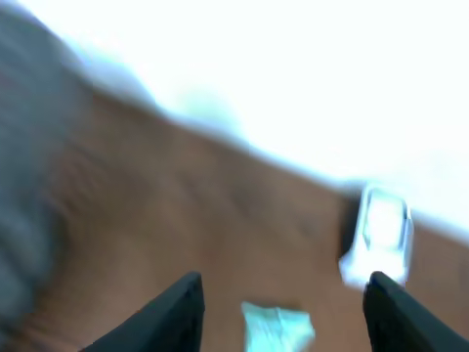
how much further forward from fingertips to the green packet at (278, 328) 8.5 in
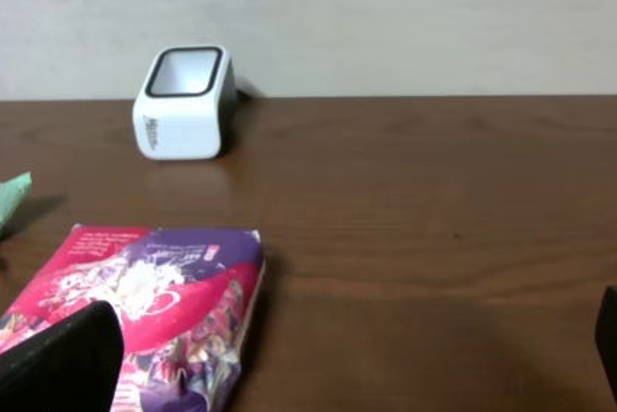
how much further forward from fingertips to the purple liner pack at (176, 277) 5.4 in
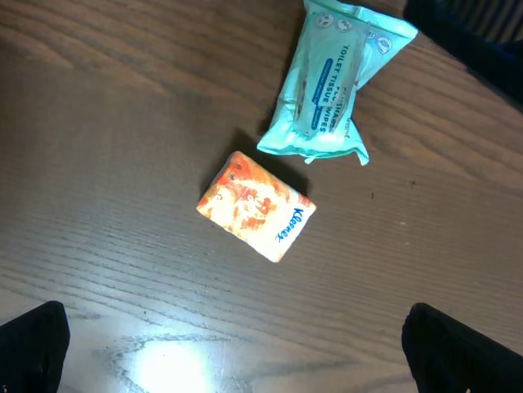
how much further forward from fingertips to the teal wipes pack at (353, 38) 7.7 in
